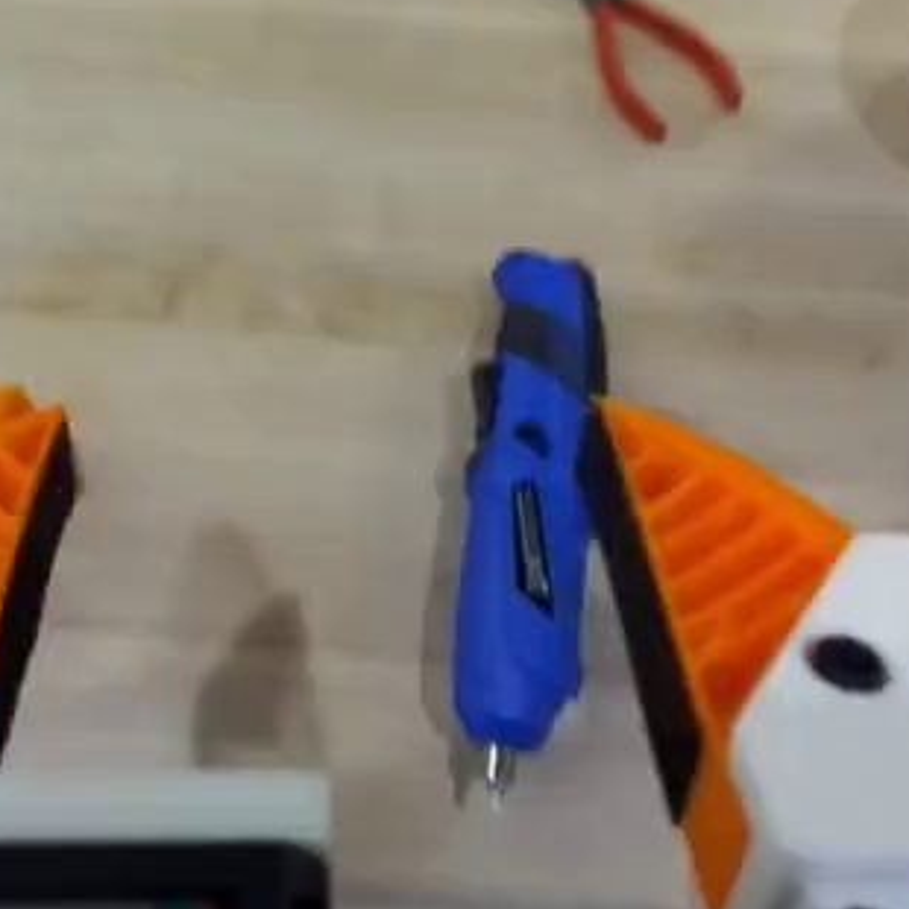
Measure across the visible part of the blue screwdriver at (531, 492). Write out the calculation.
Real size ≈ 21.3 cm
Endpoints: (510, 788), (548, 256)
Size in pixels = √((548 - 510)² + (788 - 256)²) = 533 px
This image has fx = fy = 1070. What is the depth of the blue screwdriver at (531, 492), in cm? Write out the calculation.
Depth = focal length × real size / size in pixels = 1070 × 21.3 / 533 = 42.8 cm
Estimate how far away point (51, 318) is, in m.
0.476
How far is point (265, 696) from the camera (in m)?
0.416
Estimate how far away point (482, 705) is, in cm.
37.9
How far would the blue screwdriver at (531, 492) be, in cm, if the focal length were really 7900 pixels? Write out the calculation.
Depth = focal length × real size / size in pixels = 7900 × 21.3 / 533 = 315.7 cm
